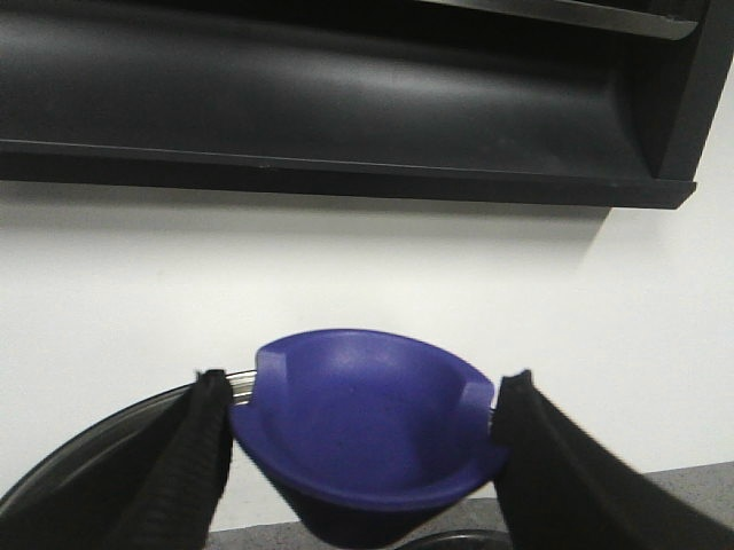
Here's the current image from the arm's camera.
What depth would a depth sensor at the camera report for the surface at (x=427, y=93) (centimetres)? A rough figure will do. Approximately 38cm.
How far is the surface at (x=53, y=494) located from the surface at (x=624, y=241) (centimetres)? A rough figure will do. It's about 51cm.
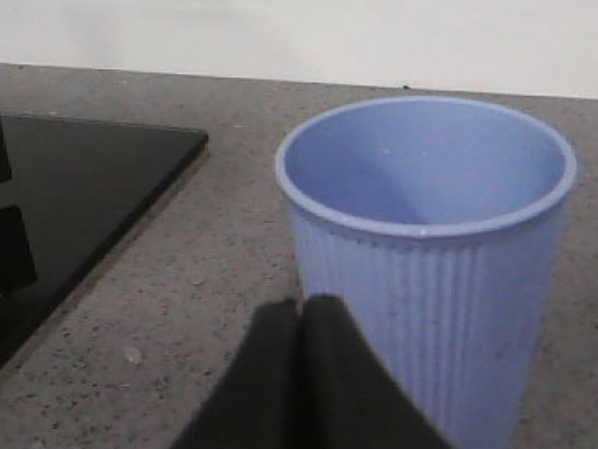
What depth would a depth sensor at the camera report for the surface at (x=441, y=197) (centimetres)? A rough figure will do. Approximately 27cm.
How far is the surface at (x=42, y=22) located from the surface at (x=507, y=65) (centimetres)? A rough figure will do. It's about 35cm.
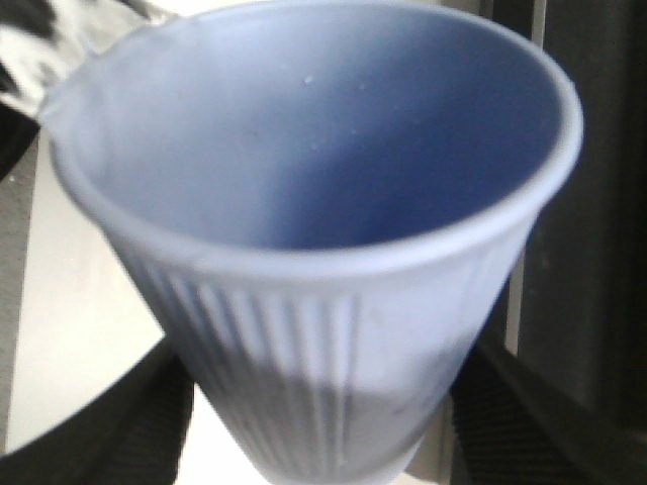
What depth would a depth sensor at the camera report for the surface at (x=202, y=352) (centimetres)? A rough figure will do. Approximately 8cm.
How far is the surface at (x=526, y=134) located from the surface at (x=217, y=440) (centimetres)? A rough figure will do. It's about 7cm.
